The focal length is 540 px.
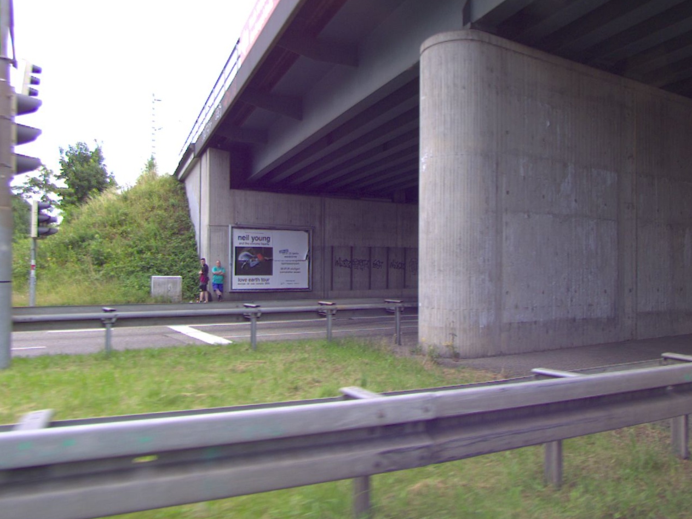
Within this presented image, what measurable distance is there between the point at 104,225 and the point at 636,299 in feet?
75.5

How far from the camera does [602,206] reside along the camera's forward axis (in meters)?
9.72

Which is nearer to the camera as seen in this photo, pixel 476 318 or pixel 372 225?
pixel 476 318

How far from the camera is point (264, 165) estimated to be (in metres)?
21.1

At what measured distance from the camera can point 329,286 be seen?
2521 cm

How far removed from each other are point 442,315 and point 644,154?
5646 mm

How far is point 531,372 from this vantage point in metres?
6.65

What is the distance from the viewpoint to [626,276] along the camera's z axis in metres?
10.1

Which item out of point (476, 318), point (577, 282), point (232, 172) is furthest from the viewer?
point (232, 172)

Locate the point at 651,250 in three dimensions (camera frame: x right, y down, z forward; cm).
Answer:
(593, -16, 1047)

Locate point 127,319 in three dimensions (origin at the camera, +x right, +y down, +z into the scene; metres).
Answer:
(-3.08, 0.81, 7.59)

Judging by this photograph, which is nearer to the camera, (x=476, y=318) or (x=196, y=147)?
(x=476, y=318)

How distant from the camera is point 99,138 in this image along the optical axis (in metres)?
48.4

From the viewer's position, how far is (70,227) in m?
25.2

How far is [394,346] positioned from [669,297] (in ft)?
20.2

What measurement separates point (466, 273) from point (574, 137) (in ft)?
10.9

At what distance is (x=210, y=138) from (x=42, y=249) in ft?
27.8

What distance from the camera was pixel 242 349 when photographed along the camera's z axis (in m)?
7.78

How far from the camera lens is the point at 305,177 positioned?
83.6 ft

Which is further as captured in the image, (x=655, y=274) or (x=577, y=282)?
(x=655, y=274)

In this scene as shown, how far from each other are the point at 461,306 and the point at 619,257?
394 cm

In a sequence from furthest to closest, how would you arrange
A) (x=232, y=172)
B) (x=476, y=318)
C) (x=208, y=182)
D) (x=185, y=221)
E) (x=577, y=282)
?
(x=185, y=221), (x=232, y=172), (x=208, y=182), (x=577, y=282), (x=476, y=318)

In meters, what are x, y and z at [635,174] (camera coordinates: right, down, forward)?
(5.50, -1.55, 10.27)
